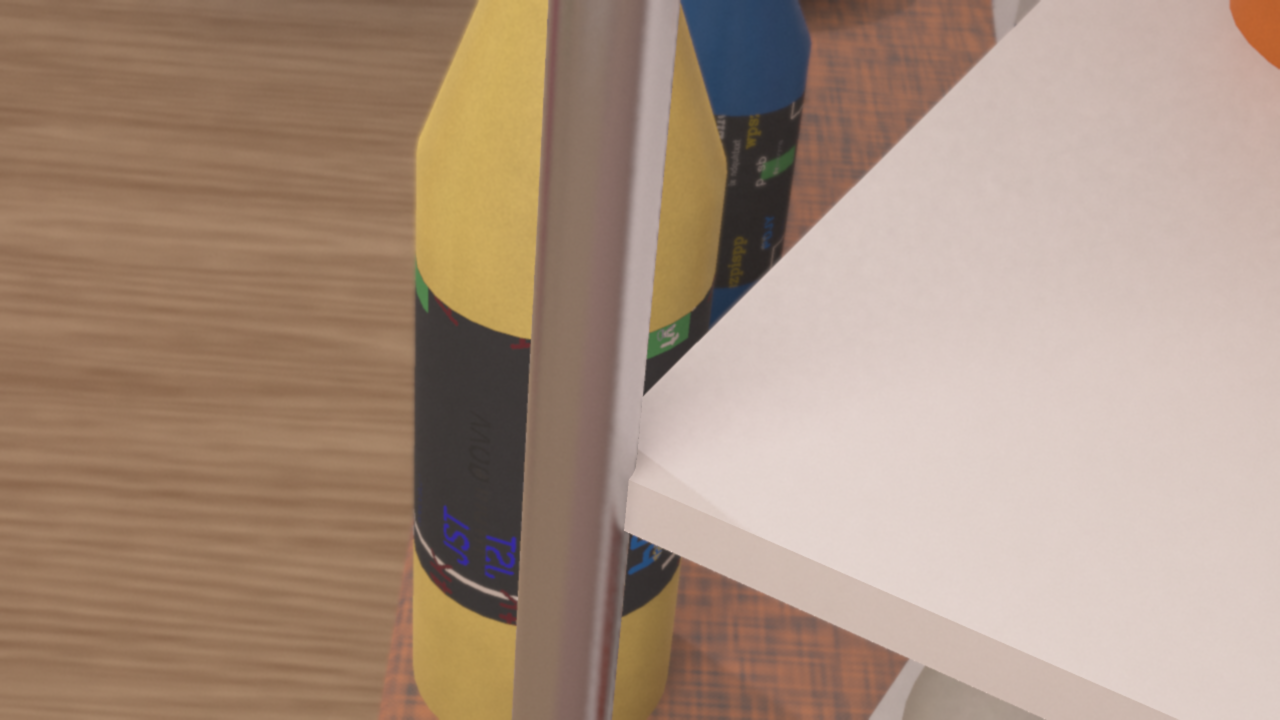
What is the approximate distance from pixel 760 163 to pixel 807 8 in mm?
223

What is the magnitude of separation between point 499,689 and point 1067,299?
195 millimetres

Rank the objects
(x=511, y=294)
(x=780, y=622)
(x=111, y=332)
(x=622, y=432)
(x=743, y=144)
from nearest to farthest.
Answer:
(x=622, y=432)
(x=511, y=294)
(x=780, y=622)
(x=743, y=144)
(x=111, y=332)

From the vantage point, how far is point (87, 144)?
189.5 centimetres

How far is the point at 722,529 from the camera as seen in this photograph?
0.742 feet

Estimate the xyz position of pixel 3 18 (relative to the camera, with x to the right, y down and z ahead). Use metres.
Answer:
(-0.686, -0.368, 2.088)

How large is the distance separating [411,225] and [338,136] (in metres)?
0.178

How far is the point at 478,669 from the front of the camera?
420 mm

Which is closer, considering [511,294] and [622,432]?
[622,432]

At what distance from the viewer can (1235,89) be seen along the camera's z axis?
322 mm

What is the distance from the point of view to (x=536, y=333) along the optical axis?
0.715 feet

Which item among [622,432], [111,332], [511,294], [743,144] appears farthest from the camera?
[111,332]

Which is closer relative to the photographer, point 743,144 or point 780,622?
point 780,622

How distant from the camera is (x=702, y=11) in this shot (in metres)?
0.516

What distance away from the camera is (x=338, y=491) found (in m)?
1.511

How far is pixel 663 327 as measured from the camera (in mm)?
370

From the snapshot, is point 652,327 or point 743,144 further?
point 743,144

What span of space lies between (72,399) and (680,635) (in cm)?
120.8

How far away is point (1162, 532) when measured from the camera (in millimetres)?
229

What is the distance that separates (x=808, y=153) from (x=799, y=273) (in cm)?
39.3

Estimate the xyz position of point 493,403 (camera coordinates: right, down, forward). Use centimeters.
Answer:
(-2.8, 0.8, 37.5)

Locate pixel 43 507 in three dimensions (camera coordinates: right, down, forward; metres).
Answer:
(-0.453, 0.112, 1.471)

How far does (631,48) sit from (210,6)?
6.701ft
